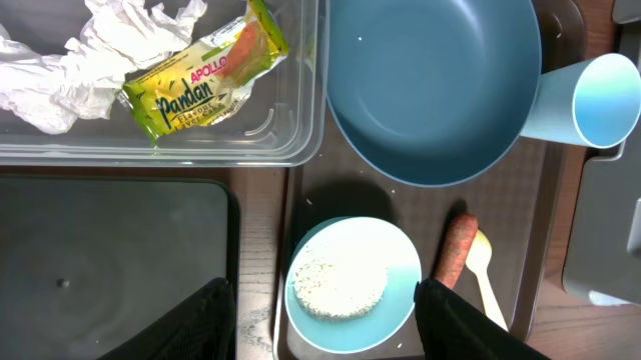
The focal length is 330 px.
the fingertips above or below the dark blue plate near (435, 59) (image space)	below
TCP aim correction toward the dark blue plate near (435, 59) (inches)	4.2 to the right; 1.6 up
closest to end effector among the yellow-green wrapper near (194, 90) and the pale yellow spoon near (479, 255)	yellow-green wrapper
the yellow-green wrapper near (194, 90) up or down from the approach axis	up
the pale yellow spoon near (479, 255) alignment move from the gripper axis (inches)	6.6 to the right; 6.0 down
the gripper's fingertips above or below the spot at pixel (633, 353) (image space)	above
